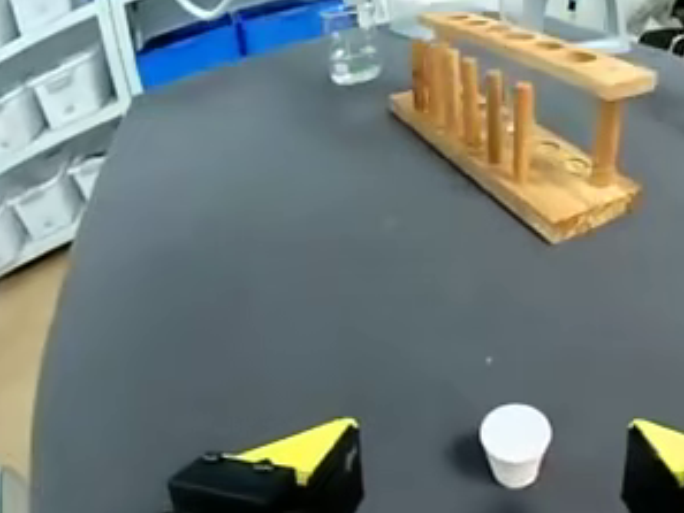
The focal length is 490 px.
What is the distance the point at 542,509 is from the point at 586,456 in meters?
0.026

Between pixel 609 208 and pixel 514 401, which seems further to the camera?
pixel 609 208

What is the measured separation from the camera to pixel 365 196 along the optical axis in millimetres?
317

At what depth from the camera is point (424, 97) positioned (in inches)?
14.65

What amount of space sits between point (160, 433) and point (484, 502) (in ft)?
0.469

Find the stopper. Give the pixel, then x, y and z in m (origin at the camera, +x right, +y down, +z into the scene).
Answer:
(517,445), at (0.050, 0.057, 0.131)

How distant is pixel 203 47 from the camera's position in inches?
66.03

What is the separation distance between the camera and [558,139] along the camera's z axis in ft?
0.990

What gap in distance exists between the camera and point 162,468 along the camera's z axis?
0.609ft

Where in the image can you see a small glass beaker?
(353, 49)

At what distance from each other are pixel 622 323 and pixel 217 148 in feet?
1.262

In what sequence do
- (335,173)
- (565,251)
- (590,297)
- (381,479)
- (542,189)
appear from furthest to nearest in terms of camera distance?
(335,173), (542,189), (565,251), (590,297), (381,479)

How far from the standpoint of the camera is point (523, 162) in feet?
0.842

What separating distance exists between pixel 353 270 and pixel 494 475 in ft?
0.451

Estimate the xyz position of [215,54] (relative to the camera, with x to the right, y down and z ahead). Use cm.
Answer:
(-52.6, -74.5, 170.8)

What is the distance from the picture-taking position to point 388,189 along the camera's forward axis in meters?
0.320

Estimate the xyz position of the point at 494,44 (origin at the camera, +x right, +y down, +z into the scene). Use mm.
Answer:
(90, -137, 280)

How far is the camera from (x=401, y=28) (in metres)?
0.682

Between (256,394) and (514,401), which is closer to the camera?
(514,401)
